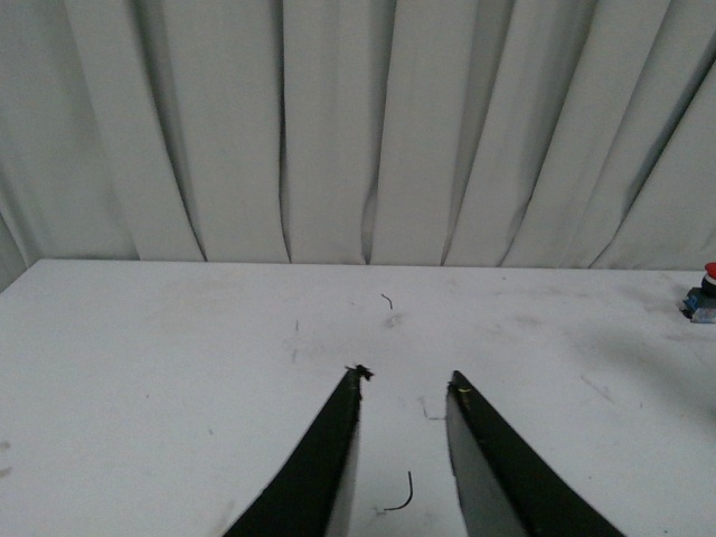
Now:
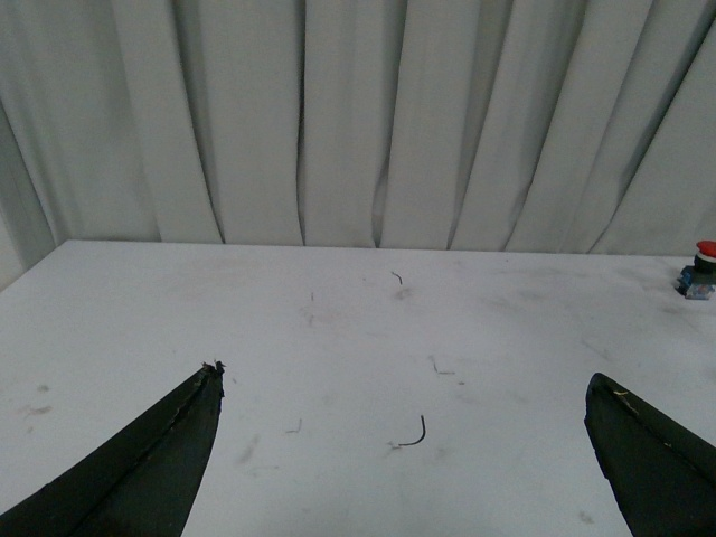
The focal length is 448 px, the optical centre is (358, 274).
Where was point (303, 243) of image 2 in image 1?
[289, 260]
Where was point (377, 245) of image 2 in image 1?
[367, 262]
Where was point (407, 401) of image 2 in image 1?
[394, 454]
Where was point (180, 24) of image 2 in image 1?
[144, 33]
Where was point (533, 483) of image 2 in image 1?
out of view
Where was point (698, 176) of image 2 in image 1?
[710, 191]
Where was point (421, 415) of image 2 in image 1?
[408, 472]
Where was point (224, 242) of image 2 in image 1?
[205, 259]
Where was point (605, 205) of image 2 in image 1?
[609, 221]
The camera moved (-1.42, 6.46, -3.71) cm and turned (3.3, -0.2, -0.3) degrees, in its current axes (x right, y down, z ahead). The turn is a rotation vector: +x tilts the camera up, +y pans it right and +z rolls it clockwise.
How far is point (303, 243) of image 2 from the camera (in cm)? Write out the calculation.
In image 1: (289, 260)
Lens distortion: small
Without the rotation = (289, 260) rotated by (-3.3, 0.2, 0.3) degrees = (291, 285)
Shift in y = 285 - 243 = 42 px
Pixels from centre = 285 - 274 = 11 px
Depth = (focal length * move down - pixels from centre * move ahead) / shift = (448 * 6.46 - 11 * (-3.71)) / 42 = (2894.08 - (-40.81)) / 42 = 2934.89 / 42 = 69.9 cm
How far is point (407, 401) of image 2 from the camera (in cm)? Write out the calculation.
In image 1: (394, 454)
Lens distortion: small
Without the rotation = (394, 454) rotated by (-3.3, 0.2, 0.3) degrees = (395, 485)
Shift in y = 485 - 401 = 84 px
Pixels from centre = 485 - 274 = 211 px
Depth = (focal length * move down - pixels from centre * move ahead) / shift = (448 * 6.46 - 211 * (-3.71)) / 84 = (2894.08 - (-782.81)) / 84 = 3676.89 / 84 = 43.8 cm
